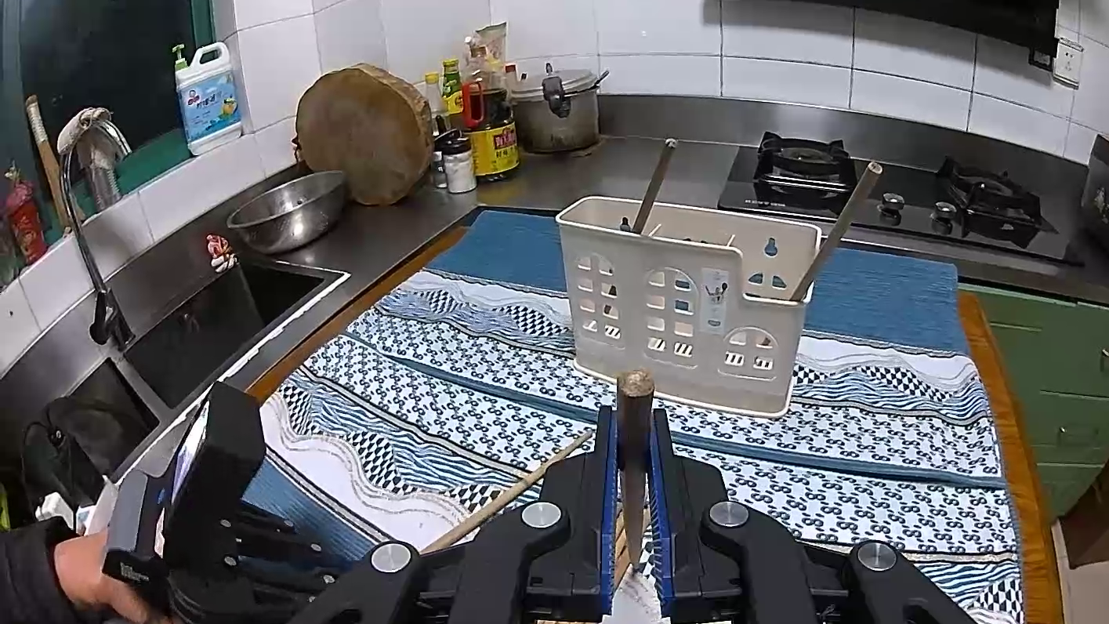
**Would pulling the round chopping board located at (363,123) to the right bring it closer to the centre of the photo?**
yes

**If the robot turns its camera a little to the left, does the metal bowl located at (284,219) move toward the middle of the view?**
yes

